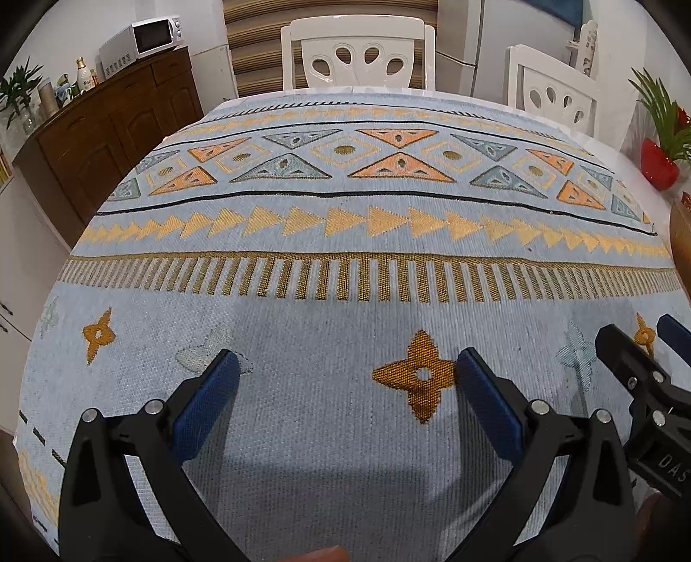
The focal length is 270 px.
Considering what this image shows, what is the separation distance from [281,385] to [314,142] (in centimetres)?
21.8

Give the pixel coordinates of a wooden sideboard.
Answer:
(108, 138)

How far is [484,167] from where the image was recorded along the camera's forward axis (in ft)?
0.68

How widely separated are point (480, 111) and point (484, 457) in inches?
17.92

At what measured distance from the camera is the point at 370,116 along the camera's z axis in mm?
264

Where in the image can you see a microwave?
[143, 43]

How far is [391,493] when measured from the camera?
7.9 cm

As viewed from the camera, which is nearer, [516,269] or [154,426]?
[154,426]

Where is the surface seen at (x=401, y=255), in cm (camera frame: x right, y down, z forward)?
(3.2, -1.2, 14.9)

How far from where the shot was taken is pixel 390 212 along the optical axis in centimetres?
17.2

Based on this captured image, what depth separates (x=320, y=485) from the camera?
82 millimetres

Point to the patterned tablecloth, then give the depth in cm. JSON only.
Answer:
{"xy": [346, 242], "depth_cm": 15.6}

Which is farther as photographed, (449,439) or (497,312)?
(497,312)

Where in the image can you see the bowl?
[680, 234]

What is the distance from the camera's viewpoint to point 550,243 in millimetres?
154

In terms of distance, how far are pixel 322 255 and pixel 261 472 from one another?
11.6 cm

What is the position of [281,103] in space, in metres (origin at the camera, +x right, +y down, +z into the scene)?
(-0.100, -0.274, 0.347)

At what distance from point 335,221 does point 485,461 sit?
15.7cm

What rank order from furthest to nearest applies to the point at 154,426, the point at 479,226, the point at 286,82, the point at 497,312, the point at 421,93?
the point at 286,82, the point at 421,93, the point at 479,226, the point at 497,312, the point at 154,426

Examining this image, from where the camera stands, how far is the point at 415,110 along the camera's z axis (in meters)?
0.28

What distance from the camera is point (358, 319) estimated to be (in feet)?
0.42
